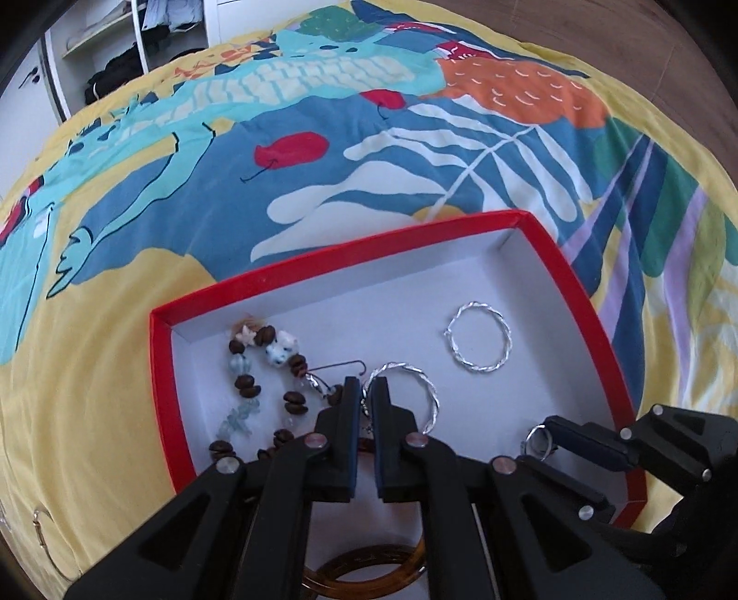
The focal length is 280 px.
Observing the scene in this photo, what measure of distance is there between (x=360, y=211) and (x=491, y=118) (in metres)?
0.244

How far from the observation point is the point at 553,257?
0.431 ft

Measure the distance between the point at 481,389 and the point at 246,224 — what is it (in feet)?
0.539

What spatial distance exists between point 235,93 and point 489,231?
1.173 ft

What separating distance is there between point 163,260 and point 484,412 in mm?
202

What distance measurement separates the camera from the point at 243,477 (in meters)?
0.063

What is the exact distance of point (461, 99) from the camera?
10.52 inches

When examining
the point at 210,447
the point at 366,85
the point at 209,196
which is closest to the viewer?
the point at 210,447

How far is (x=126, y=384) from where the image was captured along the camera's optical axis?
110 millimetres

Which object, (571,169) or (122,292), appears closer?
(122,292)

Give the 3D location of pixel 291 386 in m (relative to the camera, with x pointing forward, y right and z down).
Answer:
(0.121, -0.033, 0.033)

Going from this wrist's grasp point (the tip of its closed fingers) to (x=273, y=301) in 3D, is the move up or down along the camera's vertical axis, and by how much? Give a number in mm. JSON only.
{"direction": "up", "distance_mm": 39}

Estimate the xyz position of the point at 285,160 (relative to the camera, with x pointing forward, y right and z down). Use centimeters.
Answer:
(19.2, -6.2, -11.7)

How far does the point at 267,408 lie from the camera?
0.115m

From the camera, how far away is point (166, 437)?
0.079 meters

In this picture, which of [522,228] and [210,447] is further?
[522,228]

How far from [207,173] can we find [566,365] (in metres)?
0.283

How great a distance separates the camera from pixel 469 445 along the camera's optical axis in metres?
0.118

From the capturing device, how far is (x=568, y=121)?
0.714 ft

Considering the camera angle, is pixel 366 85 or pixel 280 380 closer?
pixel 280 380

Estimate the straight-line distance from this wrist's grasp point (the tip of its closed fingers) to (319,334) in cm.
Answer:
3.2

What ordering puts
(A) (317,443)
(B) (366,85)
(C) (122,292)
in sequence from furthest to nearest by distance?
1. (B) (366,85)
2. (C) (122,292)
3. (A) (317,443)

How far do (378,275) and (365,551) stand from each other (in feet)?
0.431

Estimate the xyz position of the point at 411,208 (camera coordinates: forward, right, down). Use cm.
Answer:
(15.4, 2.7, -5.9)

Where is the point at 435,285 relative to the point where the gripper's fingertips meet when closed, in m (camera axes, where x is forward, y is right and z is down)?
(0.018, 0.038, -0.049)

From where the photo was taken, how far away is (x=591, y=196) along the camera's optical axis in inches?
7.94

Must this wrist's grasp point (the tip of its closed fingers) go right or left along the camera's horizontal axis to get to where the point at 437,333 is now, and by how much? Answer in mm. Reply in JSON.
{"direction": "right", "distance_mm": 37}
